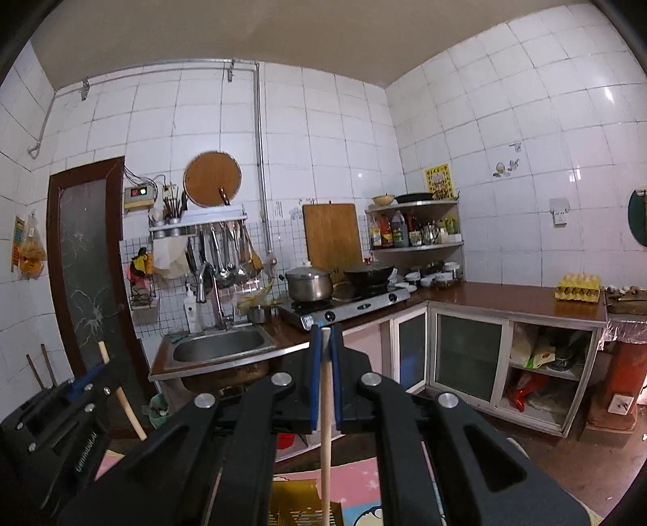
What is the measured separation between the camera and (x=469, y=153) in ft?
4.972

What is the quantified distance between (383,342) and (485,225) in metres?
1.124

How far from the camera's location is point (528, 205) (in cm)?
119.7

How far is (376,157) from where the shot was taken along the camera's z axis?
198.8 cm

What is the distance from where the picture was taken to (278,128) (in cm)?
156.1

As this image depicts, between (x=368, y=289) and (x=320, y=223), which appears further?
(x=320, y=223)

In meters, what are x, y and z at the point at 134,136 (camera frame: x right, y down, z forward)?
(-1.215, -0.826, 1.077)

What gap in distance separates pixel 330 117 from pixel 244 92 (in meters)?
0.718

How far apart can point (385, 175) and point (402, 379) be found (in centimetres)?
163.1

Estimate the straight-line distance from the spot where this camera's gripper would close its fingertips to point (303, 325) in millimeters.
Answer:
1022

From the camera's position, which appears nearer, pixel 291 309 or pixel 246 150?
pixel 291 309

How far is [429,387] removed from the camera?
145.1 centimetres

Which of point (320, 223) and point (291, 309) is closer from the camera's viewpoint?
point (291, 309)

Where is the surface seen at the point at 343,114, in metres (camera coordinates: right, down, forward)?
(0.164, -1.278, 1.834)

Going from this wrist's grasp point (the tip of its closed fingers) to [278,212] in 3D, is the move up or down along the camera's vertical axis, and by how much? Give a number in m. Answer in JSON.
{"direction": "up", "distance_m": 0.381}

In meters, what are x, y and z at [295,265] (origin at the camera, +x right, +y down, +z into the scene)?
(-0.190, -0.003, 1.643)

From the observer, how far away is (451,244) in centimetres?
167.1

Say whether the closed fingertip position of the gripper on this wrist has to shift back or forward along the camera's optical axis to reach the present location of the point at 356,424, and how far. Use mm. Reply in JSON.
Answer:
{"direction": "back", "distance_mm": 64}

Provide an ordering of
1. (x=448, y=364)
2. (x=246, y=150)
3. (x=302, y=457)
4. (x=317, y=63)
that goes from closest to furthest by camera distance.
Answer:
(x=302, y=457), (x=448, y=364), (x=246, y=150), (x=317, y=63)

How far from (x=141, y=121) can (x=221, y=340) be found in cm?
148.3

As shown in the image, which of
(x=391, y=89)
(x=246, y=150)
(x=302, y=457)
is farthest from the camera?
(x=391, y=89)

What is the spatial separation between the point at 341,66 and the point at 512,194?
1732mm

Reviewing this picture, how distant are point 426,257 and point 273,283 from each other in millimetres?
1281

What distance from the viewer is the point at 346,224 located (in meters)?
1.802

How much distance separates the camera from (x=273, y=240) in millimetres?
1556

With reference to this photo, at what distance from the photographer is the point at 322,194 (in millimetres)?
1739

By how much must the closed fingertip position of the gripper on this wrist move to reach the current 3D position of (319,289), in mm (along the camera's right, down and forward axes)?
(-26, 83, 1142)
